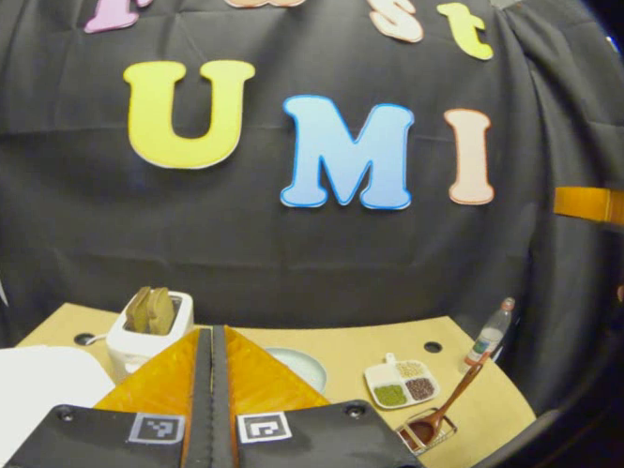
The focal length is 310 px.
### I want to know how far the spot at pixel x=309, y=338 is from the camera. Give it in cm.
about 78.1 cm

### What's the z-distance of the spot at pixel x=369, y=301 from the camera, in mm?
about 861 mm

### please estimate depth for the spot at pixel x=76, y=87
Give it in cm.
about 54.3 cm

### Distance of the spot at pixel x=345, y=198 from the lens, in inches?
about 29.8 in

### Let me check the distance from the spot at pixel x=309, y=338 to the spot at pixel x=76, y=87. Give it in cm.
about 104.1 cm

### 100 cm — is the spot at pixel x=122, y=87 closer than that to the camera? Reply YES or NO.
YES

